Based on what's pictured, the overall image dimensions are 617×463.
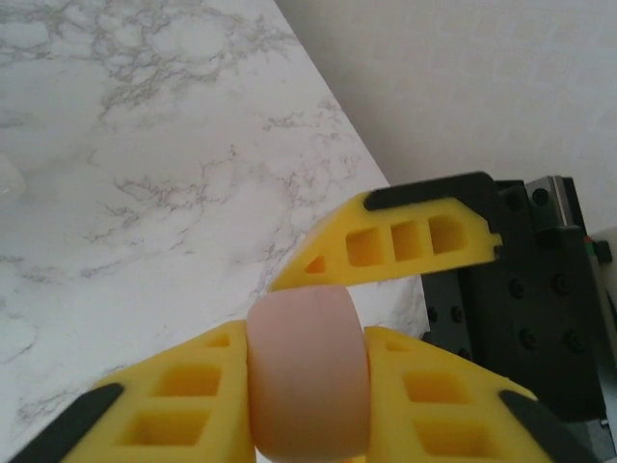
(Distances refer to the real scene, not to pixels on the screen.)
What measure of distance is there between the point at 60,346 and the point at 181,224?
0.140m

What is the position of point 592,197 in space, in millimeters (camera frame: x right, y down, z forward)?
(440, -52, 574)

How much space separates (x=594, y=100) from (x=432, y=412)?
2.070 ft

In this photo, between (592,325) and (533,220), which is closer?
(592,325)

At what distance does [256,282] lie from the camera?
391mm

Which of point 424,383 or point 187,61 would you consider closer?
point 424,383

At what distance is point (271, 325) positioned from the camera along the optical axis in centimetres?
8.2

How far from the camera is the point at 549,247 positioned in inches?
4.29

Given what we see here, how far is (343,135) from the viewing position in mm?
610

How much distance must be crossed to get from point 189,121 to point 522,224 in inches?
14.58

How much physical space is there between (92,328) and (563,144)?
0.646m

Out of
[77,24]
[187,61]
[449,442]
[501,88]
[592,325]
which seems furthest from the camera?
[501,88]

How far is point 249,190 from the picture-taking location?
428mm

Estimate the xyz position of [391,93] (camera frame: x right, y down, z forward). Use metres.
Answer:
(0.150, -0.240, 0.655)

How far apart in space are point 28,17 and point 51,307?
252mm

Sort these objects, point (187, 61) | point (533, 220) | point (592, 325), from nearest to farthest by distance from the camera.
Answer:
point (592, 325) < point (533, 220) < point (187, 61)

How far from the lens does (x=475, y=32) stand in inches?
21.73

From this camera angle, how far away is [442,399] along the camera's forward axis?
0.074 m

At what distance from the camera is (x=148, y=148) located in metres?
0.359

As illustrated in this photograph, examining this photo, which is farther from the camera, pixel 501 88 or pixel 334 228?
pixel 501 88

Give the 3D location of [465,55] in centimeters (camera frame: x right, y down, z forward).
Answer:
(24.3, -26.8, 57.2)

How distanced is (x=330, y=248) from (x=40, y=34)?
0.369 m

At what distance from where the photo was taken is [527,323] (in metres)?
0.118
